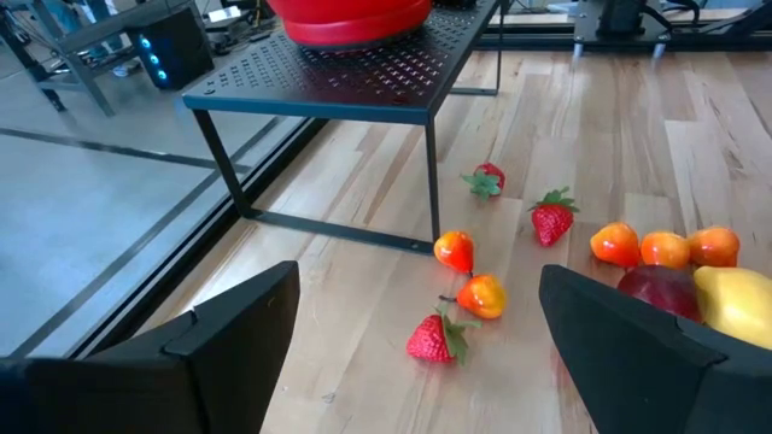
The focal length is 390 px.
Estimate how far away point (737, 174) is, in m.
0.364
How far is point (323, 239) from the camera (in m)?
0.373
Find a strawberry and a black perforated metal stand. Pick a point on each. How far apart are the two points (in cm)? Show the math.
Strawberry: at (553, 210), depth ≈ 32.3 cm
Black perforated metal stand: at (384, 83), depth ≈ 29.0 cm
Gap in the image plane ≈ 16.8 cm
Depth gap = 32.3 - 29.0 = 3.3 cm
Straight-line distance = sqrt(gap in the image plane^2 + depth gap^2) = sqrt(16.8^2 + 3.3^2) = 17.1 cm
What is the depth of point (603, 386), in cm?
8.1
